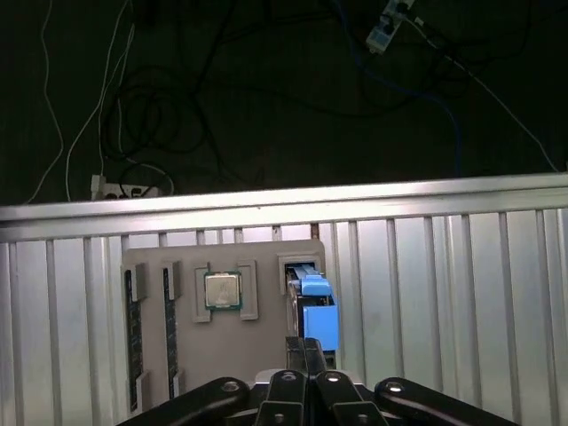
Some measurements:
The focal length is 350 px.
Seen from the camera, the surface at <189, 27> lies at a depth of 1.2 m.
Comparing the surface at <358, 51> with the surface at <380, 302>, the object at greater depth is the surface at <358, 51>.
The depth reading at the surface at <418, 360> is 0.4 m.
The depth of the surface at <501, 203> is 0.4 m.
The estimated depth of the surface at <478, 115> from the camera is 1.2 m.
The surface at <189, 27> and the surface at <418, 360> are 1.3 m apart.
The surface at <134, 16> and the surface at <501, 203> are 1.3 m apart.
